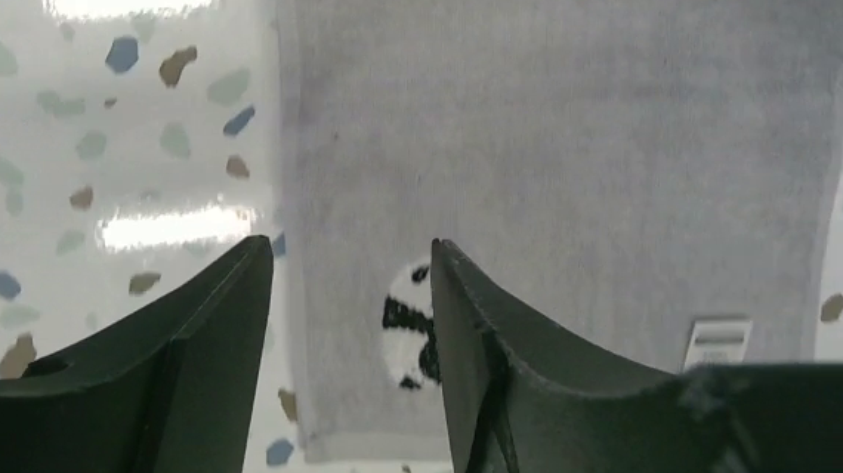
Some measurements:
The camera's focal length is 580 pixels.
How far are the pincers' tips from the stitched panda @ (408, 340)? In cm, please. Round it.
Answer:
14 centimetres.
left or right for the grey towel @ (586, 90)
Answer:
Right.
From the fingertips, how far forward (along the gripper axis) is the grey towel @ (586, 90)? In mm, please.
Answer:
109 millimetres.
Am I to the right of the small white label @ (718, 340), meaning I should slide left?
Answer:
Nope.
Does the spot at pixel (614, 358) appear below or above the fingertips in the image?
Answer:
Below.
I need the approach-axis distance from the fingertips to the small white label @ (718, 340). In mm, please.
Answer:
38 millimetres.
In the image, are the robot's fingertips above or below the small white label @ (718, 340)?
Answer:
Above.
